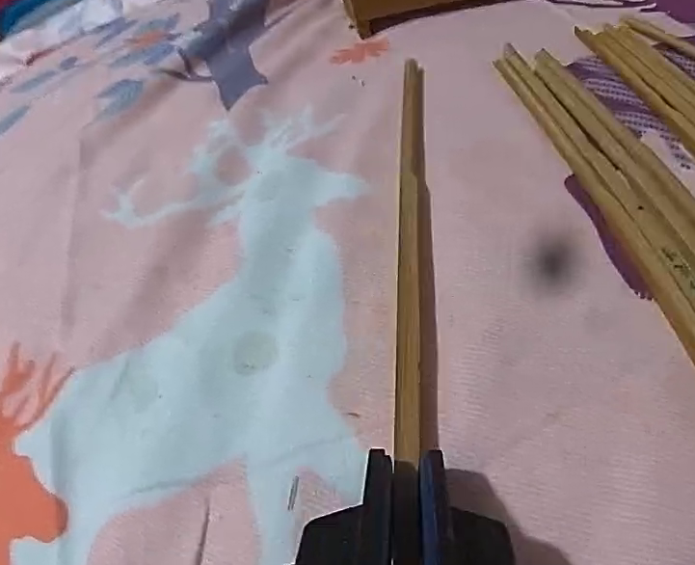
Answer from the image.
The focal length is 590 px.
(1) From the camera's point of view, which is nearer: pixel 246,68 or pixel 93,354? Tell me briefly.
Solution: Pixel 93,354 is closer.
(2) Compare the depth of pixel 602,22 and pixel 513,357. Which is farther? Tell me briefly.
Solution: That would be pixel 602,22.
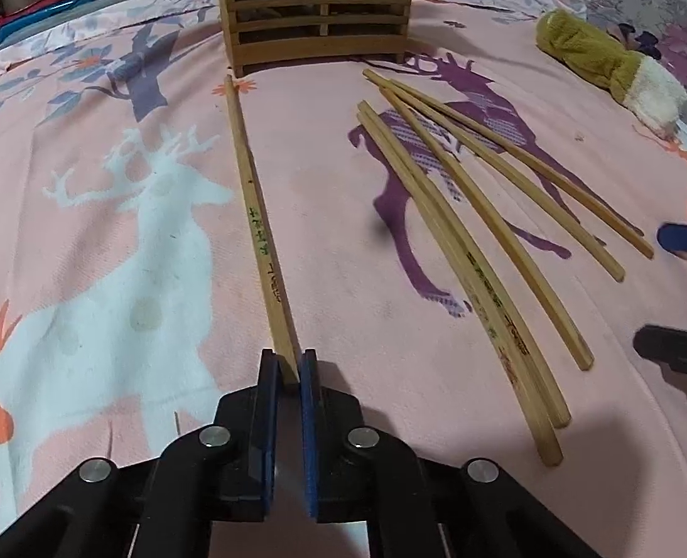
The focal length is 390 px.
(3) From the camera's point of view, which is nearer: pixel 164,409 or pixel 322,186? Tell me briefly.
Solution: Pixel 164,409 is closer.
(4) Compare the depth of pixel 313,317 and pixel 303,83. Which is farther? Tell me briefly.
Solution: That would be pixel 303,83.
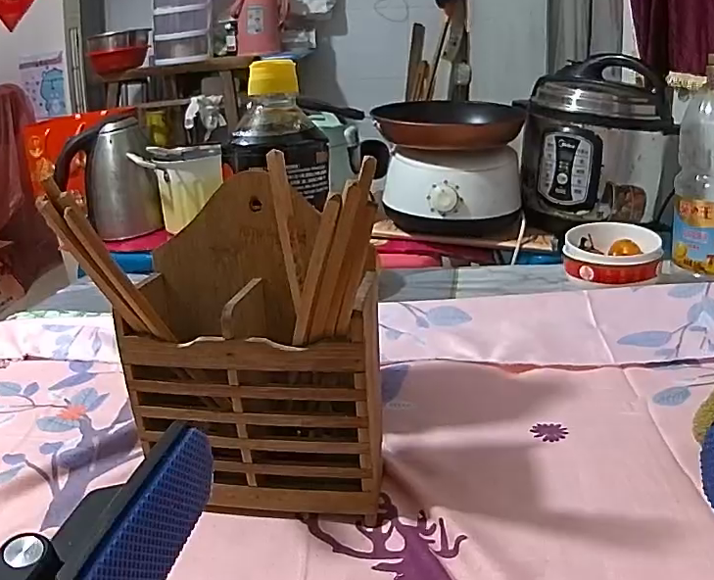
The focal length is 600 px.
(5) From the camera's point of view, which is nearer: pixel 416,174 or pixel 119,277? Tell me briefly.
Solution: Pixel 119,277 is closer.
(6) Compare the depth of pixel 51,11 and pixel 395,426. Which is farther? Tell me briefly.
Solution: That would be pixel 51,11.
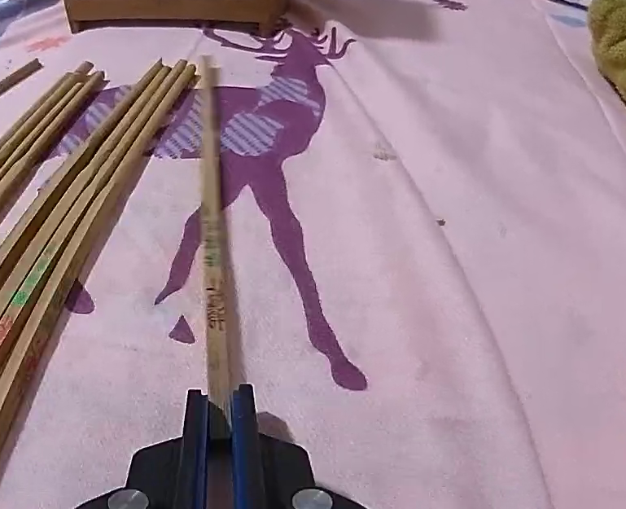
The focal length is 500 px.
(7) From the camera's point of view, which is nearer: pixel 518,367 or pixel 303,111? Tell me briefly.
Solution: Pixel 518,367 is closer.
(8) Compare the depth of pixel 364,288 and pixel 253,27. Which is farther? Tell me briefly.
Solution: That would be pixel 253,27.
